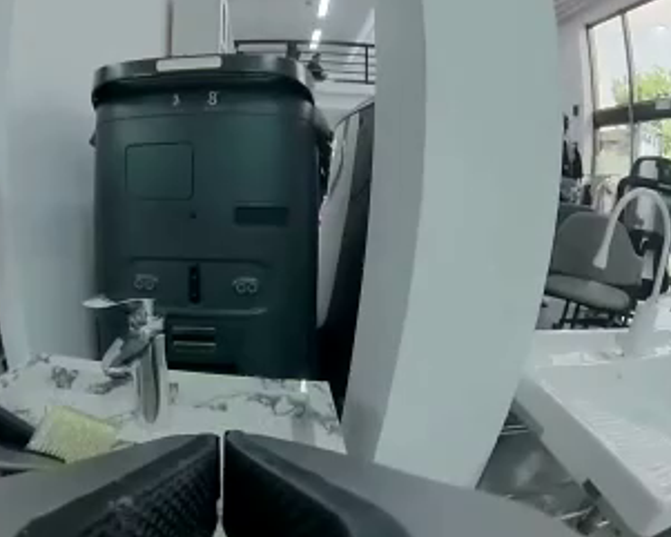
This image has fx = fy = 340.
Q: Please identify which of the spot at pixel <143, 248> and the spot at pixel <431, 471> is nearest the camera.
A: spot at pixel <431, 471>
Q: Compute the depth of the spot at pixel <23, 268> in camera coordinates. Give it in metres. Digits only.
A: 0.571
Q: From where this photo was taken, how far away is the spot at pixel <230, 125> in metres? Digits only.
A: 0.655
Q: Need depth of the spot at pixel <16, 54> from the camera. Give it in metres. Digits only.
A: 0.450
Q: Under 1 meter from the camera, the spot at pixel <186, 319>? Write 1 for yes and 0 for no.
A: 1
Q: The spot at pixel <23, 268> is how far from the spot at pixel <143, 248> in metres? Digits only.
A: 0.323
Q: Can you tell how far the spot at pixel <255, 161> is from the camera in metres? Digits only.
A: 0.687
